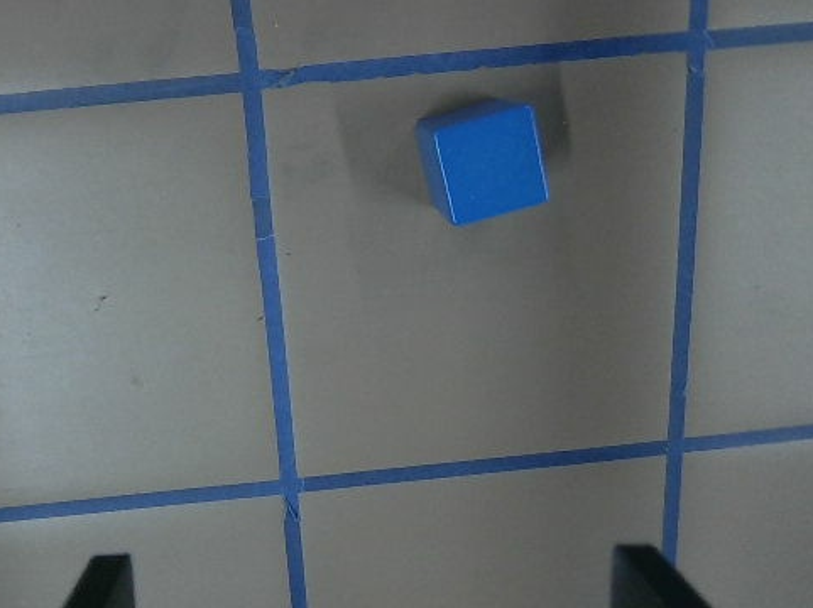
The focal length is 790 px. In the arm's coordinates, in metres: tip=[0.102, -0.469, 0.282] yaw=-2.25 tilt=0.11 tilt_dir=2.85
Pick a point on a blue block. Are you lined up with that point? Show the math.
Blue block: at (480, 149)
Going straight down, the gripper lands at: (309, 278)
Offset right in the image ≈ 0.081 m
Offset up in the image ≈ 0.072 m
Image right, in the arm's axes = (cos(yaw), sin(yaw)) = (cos(-2.25), sin(-2.25)) = (-0.628, -0.778)
Image up, in the arm's axes = (-sin(yaw), cos(yaw)) = (0.778, -0.628)
Move = offset right × image right + offset up × image up = 0.081 × (-0.628, -0.778) + 0.072 × (0.778, -0.628) = (0.005, -0.108) m
New position = tip + move = (0.102, -0.469) + (0.005, -0.108) = (0.107, -0.577) m
Length of the move = √(0.005² + (-0.108)²) = 0.108 m
Lined up (within 0.02 m)? 0.108 ≥ 0.02, so no
